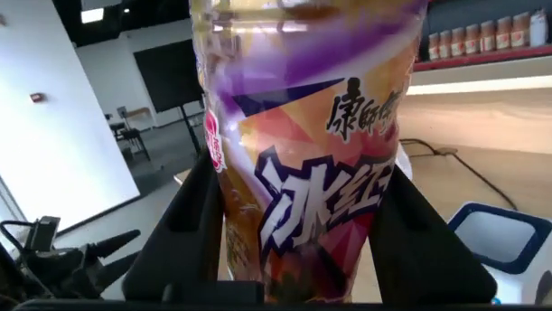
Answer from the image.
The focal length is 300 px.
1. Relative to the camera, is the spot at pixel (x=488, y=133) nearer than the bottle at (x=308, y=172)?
No.
